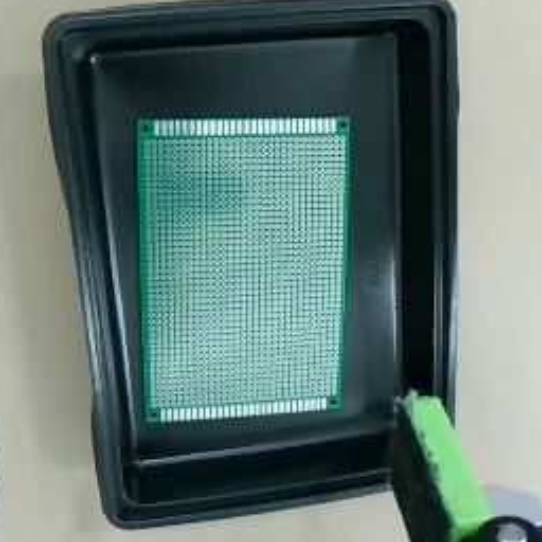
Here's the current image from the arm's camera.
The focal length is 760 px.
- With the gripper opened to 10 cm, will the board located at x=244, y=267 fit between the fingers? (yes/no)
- Yes.
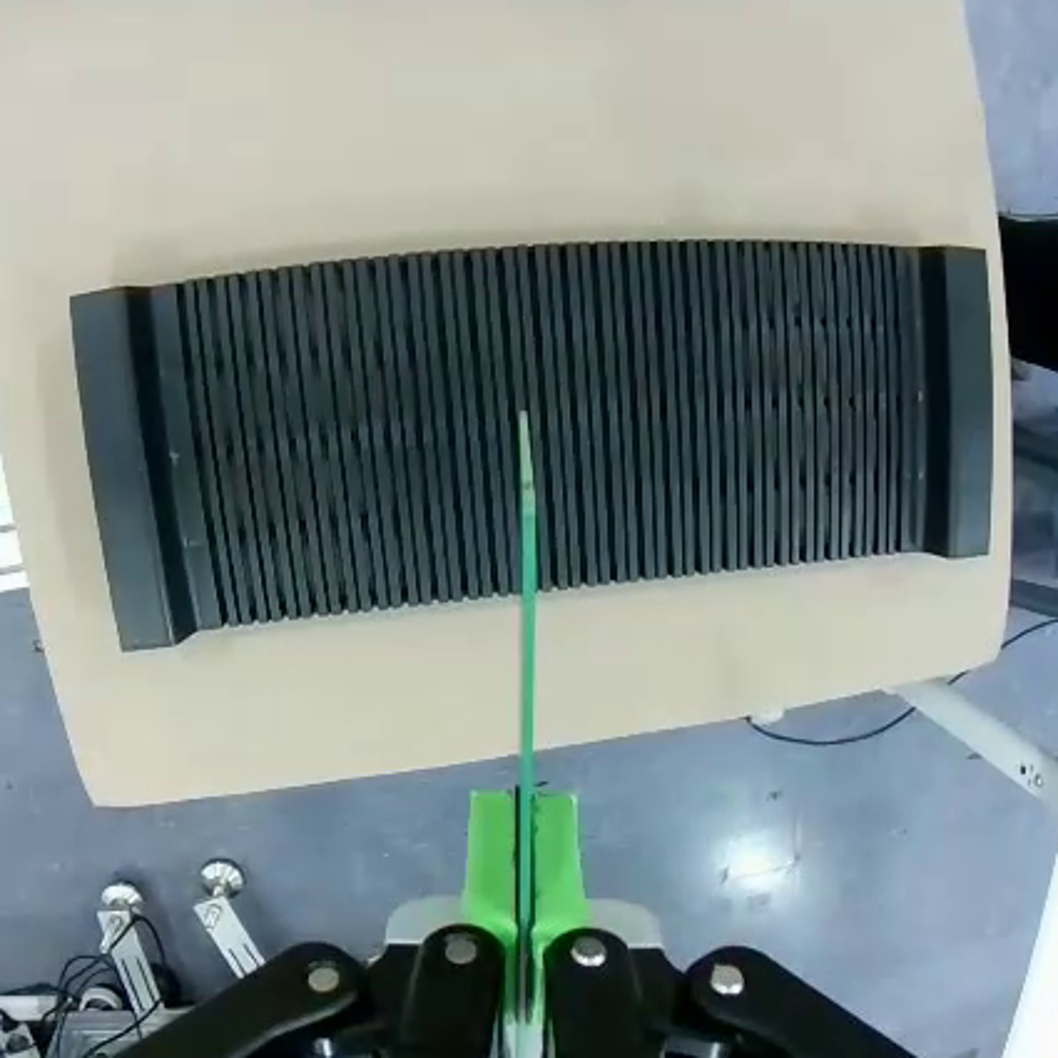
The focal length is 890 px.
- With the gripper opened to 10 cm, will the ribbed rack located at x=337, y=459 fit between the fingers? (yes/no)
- No.
